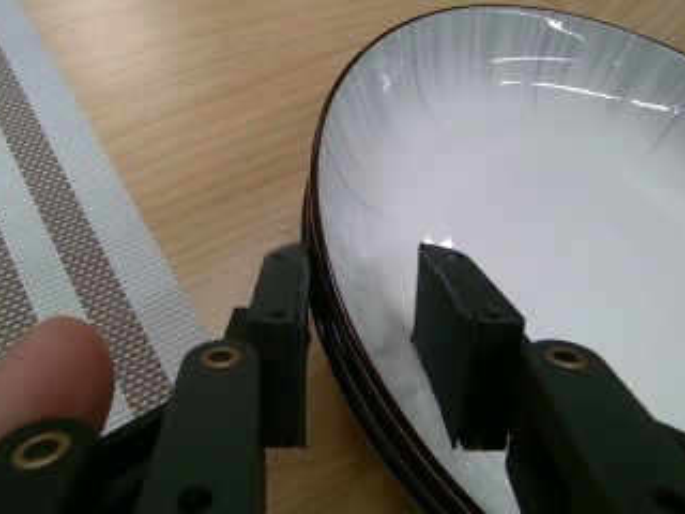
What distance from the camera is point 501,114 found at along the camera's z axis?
173 millimetres

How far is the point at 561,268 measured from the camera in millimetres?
166

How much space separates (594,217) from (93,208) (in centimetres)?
17.6

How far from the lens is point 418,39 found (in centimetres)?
13.8

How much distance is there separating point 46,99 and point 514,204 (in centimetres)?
17.2

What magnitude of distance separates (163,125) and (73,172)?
35 millimetres

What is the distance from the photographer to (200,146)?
0.534 ft

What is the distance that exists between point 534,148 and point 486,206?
1.31 inches

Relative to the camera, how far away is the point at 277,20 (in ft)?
0.693

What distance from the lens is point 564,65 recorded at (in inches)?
6.65

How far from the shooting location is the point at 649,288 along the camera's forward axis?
0.169m

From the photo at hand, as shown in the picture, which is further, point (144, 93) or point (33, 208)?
point (144, 93)

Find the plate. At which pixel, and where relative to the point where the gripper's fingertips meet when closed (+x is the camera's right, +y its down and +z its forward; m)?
(555, 215), offset (0.073, -0.022, 0.062)

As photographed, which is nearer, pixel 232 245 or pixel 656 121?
pixel 232 245

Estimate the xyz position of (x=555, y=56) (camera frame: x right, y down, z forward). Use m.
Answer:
(0.076, -0.071, 0.167)

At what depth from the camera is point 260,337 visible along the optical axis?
7.1cm

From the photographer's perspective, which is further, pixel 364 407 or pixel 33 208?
pixel 33 208

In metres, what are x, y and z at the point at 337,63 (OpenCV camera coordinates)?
(-0.003, -0.086, 0.205)
